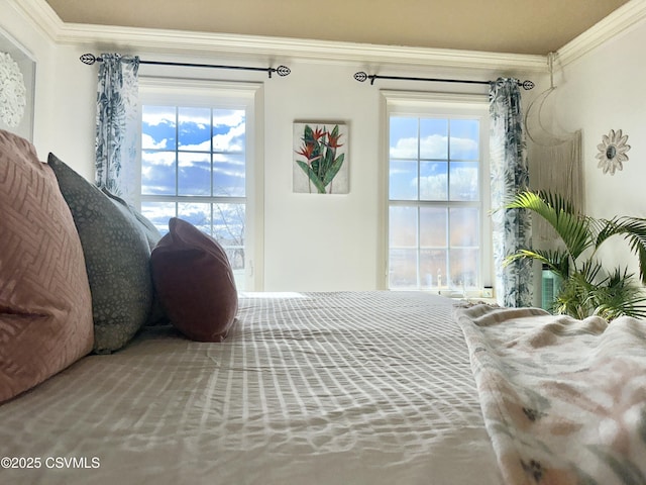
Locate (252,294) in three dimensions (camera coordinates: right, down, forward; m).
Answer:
(-0.39, 0.29, 2.33)

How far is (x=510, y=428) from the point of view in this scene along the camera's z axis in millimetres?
568

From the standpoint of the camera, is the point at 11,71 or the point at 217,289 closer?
the point at 217,289

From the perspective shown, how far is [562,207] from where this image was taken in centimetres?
331

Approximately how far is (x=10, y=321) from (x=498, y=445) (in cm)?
75

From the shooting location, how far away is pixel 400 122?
3738 millimetres

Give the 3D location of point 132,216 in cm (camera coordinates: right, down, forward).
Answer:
(-58, -8, 130)

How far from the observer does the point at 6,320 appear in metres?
0.67

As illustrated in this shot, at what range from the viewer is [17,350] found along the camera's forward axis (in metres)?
0.67

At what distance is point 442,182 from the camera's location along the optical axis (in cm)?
380

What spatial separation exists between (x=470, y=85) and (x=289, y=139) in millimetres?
1676

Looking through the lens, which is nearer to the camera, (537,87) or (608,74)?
(608,74)

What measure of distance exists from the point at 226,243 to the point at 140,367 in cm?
267

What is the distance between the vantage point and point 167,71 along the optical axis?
3361 mm

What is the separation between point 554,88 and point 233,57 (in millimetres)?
2759

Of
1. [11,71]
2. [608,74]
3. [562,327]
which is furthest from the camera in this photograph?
[608,74]

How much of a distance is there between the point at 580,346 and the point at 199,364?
2.79 ft

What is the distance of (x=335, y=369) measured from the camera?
90 centimetres

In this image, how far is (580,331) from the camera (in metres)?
1.09

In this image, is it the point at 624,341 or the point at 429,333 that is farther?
the point at 429,333

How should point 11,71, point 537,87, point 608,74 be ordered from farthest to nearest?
point 537,87, point 608,74, point 11,71

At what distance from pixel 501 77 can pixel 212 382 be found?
150 inches

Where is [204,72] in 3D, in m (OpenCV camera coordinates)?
(-0.95, -1.37, 3.39)
